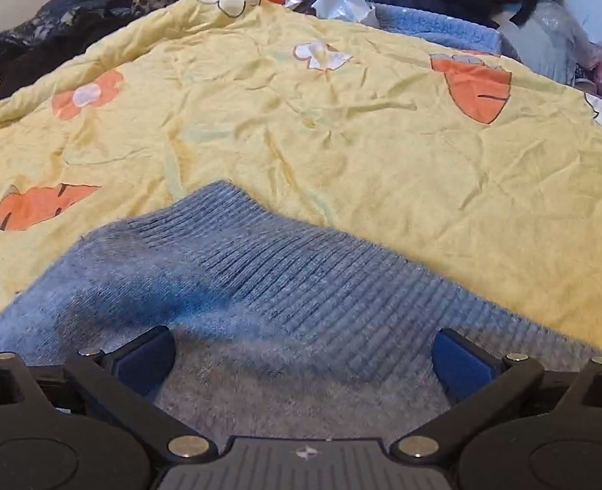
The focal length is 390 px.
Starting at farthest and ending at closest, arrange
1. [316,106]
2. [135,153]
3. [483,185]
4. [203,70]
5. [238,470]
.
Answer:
[203,70], [316,106], [135,153], [483,185], [238,470]

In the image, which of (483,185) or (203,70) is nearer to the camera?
(483,185)

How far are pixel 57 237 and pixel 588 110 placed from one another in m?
0.473

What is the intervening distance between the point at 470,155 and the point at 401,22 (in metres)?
0.517

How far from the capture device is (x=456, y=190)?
0.729 ft

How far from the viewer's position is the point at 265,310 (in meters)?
0.146

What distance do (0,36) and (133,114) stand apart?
60.9 centimetres

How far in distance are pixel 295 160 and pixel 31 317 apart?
6.90 inches

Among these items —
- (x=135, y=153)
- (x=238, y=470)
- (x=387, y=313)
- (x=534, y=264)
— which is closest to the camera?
(x=238, y=470)

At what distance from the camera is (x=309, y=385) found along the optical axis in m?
0.124

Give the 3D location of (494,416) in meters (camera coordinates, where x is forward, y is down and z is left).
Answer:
(0.063, 0.033, -0.037)

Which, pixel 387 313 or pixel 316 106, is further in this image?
pixel 316 106

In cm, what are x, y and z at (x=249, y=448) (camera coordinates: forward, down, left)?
(5.7, 3.3, 0.8)

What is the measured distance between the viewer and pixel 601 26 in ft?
4.121

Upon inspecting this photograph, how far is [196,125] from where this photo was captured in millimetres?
279

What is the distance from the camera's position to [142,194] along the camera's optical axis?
8.70 inches

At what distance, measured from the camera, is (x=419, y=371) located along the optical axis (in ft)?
0.420

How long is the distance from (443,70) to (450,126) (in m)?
0.115

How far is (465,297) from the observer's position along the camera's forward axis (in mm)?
152

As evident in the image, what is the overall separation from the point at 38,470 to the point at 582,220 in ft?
0.896

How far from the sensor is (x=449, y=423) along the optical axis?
0.062m

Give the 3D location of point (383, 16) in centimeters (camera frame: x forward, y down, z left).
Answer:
(63.7, -43.0, -15.6)

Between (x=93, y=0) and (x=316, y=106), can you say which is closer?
(x=316, y=106)
